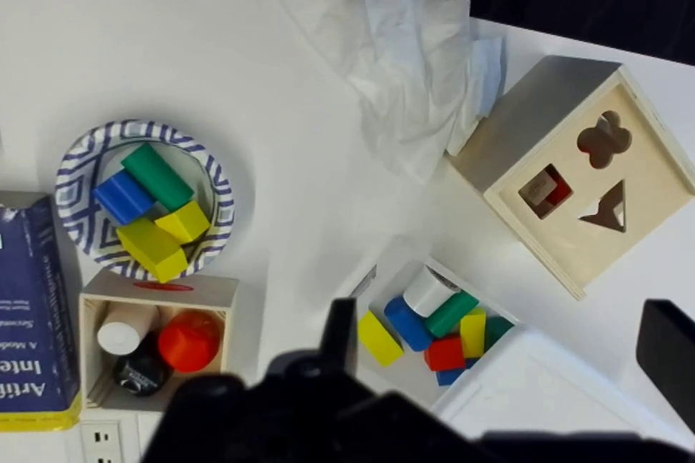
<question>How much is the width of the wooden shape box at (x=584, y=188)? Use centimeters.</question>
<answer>14.5 centimeters</answer>
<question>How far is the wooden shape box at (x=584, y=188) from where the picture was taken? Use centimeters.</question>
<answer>43.6 centimeters</answer>
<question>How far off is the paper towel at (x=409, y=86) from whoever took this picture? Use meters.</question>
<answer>0.492 meters</answer>
